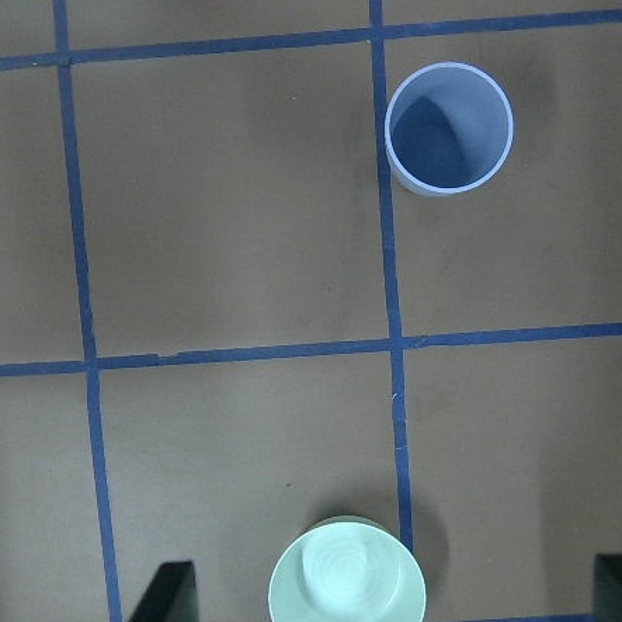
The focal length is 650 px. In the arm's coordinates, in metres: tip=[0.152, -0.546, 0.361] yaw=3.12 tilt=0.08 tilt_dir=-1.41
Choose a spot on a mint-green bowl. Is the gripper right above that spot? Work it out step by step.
Mint-green bowl: at (348, 597)
Where the gripper would land: (366, 394)
Error right in the image ≈ -0.018 m
Error up in the image ≈ -0.168 m
Image right, in the arm's axes = (cos(yaw), sin(yaw)) = (cos(3.12), sin(3.12)) = (-1.000, 0.022)
Image up, in the arm's axes = (-sin(yaw), cos(yaw)) = (-0.022, -1.000)
Move = error right × image right + error up × image up = -0.018 × (-1.000, 0.022) + (-0.168) × (-0.022, -1.000) = (0.022, 0.168) m
Target = tip + move = (0.152, -0.546) + (0.022, 0.168) = (0.174, -0.378) m
Distance to move = √(0.022² + 0.168²) = 0.169 m
Lined up (within 0.02 m)? 0.169 ≥ 0.02, so no
